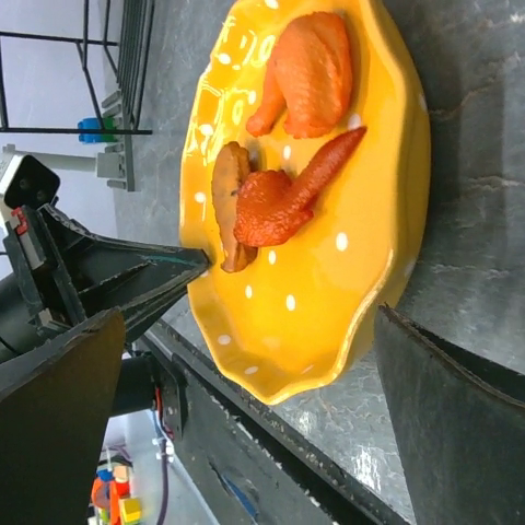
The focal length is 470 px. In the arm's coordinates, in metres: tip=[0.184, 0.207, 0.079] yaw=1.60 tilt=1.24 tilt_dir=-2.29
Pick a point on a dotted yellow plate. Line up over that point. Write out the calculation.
Dotted yellow plate: at (283, 312)
Where the gripper would land: (419, 293)
Offset right in the picture ≈ -0.067 m
Offset up in the picture ≈ -0.022 m
Picture right, in the arm's axes = (cos(yaw), sin(yaw)) = (cos(1.60), sin(1.60)) = (-0.029, 1.000)
Picture up, in the arm's axes = (-sin(yaw), cos(yaw)) = (-1.000, -0.029)
Move = offset right · picture right + offset up · picture up = -0.067 · (-0.029, 1.000) + (-0.022) · (-1.000, -0.029) = (0.024, -0.066) m
Goal = tip + move = (0.184, 0.207) + (0.024, -0.066) = (0.208, 0.141) m
Length of the move = √(0.024² + (-0.066)²) = 0.070 m
Already lined up (within 0.02 m)? 0.070 ≥ 0.02, so no
